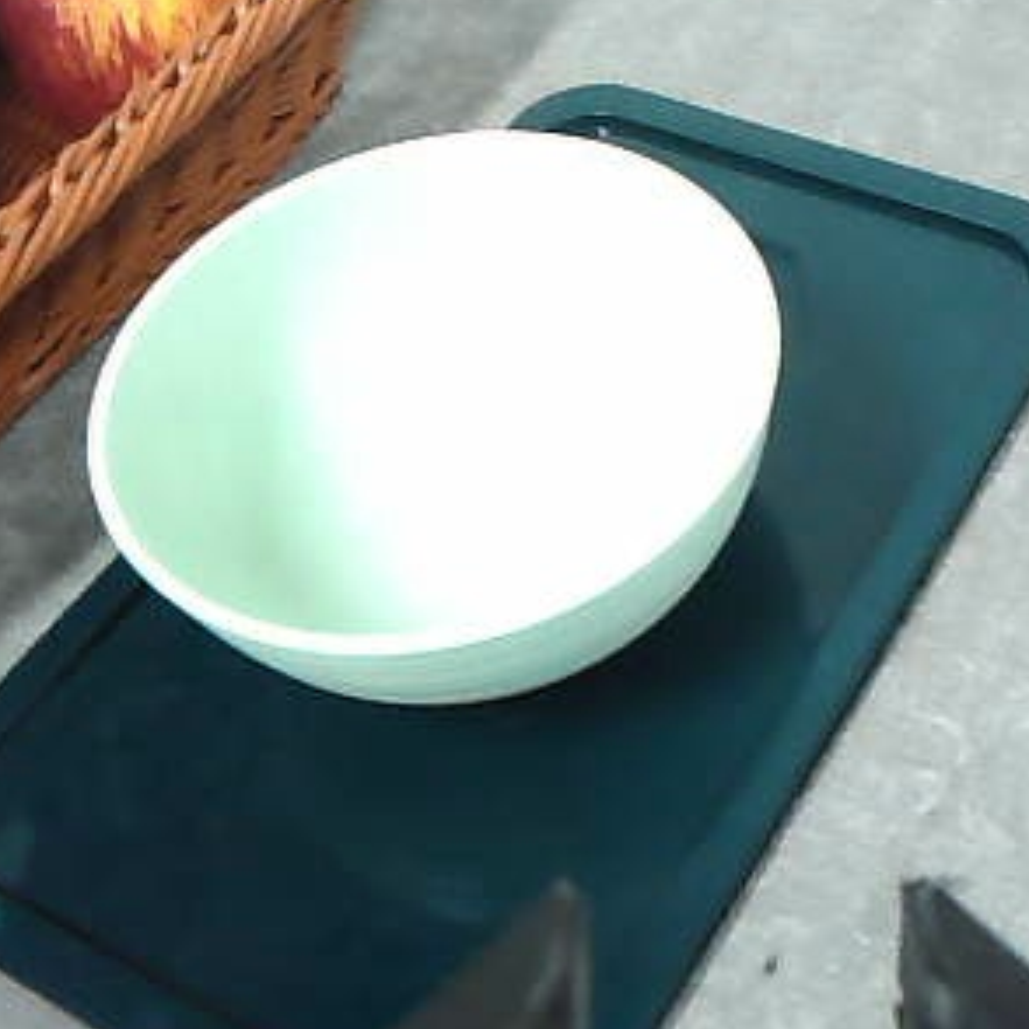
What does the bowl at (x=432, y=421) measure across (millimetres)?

130 mm

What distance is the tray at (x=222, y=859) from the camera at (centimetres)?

31.5 cm

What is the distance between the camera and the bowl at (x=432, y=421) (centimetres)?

35.8 cm

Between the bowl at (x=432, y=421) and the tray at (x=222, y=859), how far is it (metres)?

0.106 m

